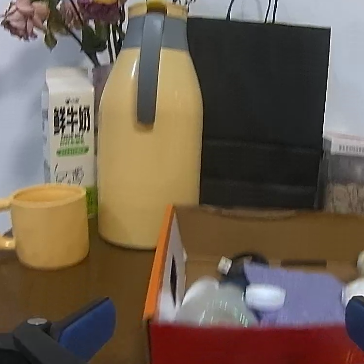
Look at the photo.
Question: Going by depth from the camera, is the point at (4, 237) the nearer one relative to the white cap near (266, 298)? Format: JSON
Answer: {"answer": false}

Question: Give me the range from the camera to the milk carton near (68, 133). In mm, please. Format: JSON
Answer: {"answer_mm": 520}

Question: Any idea how far the orange-red cardboard box near (233, 352) is from the black paper bag near (263, 114)? In mm, please. Format: JSON
Answer: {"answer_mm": 427}

Question: Looking at this photo, what's the depth of the black paper bag near (263, 114)? In mm, please. Format: JSON
Answer: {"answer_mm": 548}

Question: If I'm looking through this camera, how far away is the yellow mug near (49, 225)? In mm, please. Format: JSON
Answer: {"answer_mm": 376}

Question: Which is closer to the camera if you compare the yellow thermos jug near (151, 138) and the orange-red cardboard box near (233, 352)? Format: JSON
Answer: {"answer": "orange-red cardboard box"}

Question: Quick one: depth of the point at (263, 181)? In mm, please. Format: JSON
Answer: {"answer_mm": 564}

